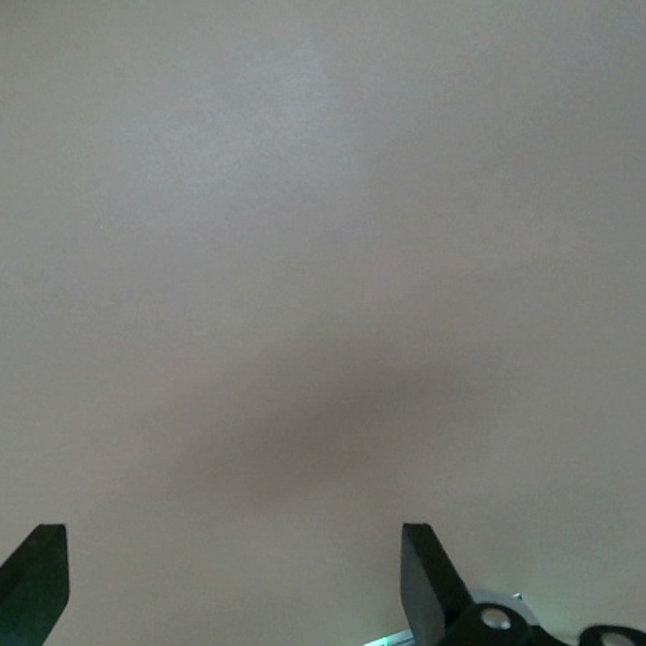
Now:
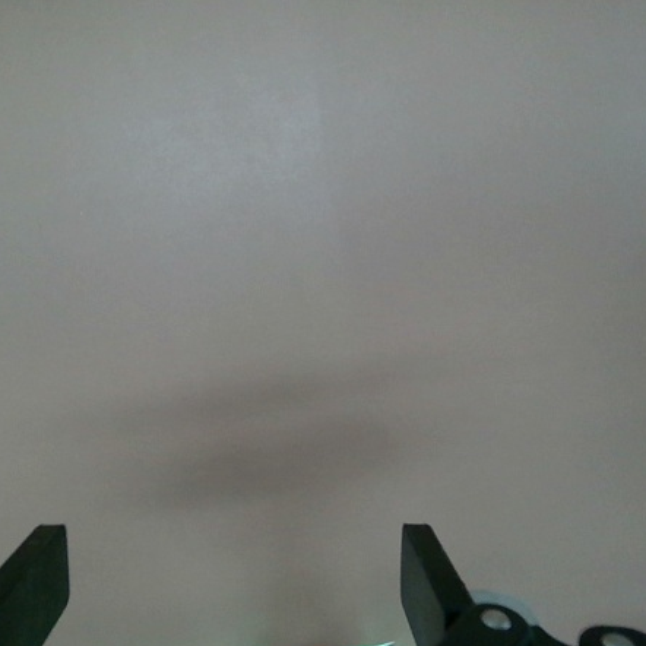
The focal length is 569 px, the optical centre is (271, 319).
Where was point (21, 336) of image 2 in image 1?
[71, 364]
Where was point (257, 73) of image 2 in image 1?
[246, 36]
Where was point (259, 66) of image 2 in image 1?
[246, 27]
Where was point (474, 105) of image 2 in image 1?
[485, 9]
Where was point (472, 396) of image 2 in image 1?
[549, 323]
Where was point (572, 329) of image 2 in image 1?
[644, 226]
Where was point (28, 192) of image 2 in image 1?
[44, 218]
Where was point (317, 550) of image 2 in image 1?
[418, 515]
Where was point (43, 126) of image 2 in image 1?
[42, 147]
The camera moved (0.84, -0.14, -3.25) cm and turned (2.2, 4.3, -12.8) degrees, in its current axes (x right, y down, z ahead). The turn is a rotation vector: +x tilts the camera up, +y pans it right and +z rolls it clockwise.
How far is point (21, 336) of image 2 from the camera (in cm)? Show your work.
Match in image 1: (71, 364)
Lens distortion: small
With the camera's turn undone = (71, 364) rotated by (-2.2, -4.3, 12.8) degrees = (14, 336)
Disparity in x = 14 - 21 = -7 px, too small to triangulate
Estimated depth ≈ 63.1 cm
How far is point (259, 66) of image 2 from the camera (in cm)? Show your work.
Match in image 1: (246, 27)
Lens distortion: small
With the camera's turn undone = (246, 27) rotated by (-2.2, -4.3, 12.8) degrees = (266, 50)
Disparity in y = 50 - 66 = -16 px
Pixels from centre = 50 - 319 = -269 px
Depth = (focal length · move down - pixels from centre · move ahead) / disparity = (569 · (-0.14) - (-269) · (-3.25)) / (-16) = (-79.66 - 874.25) / (-16) = -953.91 / (-16) = 59.6 cm
